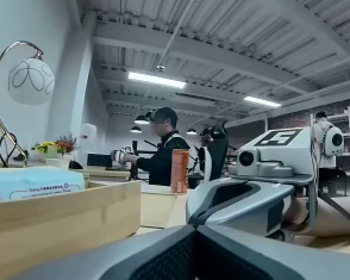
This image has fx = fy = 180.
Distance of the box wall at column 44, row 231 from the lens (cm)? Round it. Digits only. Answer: 13
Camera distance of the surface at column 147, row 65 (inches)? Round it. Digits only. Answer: 152
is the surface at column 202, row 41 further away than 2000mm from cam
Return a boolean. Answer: True
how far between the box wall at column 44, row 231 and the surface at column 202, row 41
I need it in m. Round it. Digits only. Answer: 3.50
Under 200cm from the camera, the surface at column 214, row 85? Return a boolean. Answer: False
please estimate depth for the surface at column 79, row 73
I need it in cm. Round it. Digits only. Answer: 224
